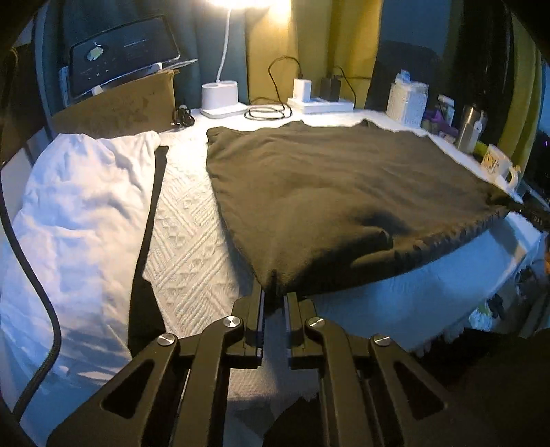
For the point at column 349, row 178 and the point at column 336, row 326, whose distance to the camera is larger?
A) the point at column 336, row 326
B) the point at column 349, row 178
B) the point at column 349, row 178
Is it the case that the point at column 377, row 95 lies farther from the camera than the point at column 251, row 129?
A) No
B) Yes
B) Yes
How far into the scene is the point at column 350, row 307, counting from the camera?
A) 154 millimeters
B) 424 millimeters
C) 255 millimeters
D) 93 millimeters
A) 154 millimeters
Work out how far the point at column 435, row 293 is from the camera's viewpoint.
A) 80 millimeters
B) 41 millimeters
C) 158 millimeters
D) 21 millimeters
C) 158 millimeters
What depth would a depth sensor at the camera report for the point at column 302, row 347?
A) 135 millimeters
B) 35 millimeters
C) 18 millimeters
D) 69 millimeters
D) 69 millimeters
